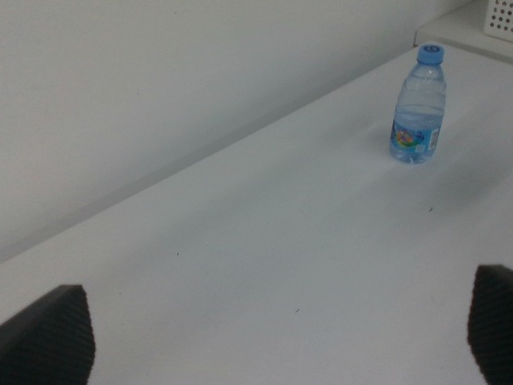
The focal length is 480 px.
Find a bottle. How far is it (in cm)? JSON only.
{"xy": [419, 105], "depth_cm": 64.8}
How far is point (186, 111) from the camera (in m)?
0.725
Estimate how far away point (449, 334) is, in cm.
48.0
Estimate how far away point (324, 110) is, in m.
0.786
